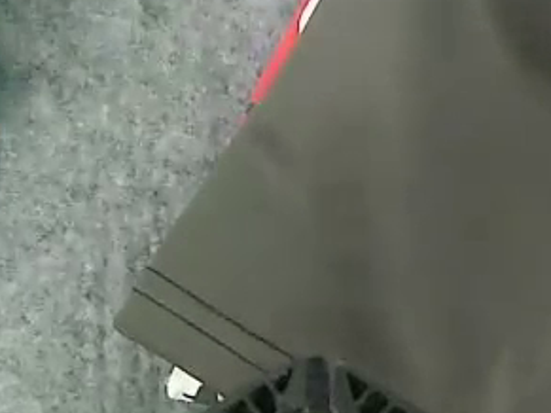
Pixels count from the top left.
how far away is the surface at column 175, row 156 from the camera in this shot 28.4 cm
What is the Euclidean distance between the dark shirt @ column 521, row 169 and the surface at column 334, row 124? 5.3 cm
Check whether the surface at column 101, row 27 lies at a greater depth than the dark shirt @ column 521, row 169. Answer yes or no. Yes
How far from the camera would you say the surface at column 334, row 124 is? 23.6 cm
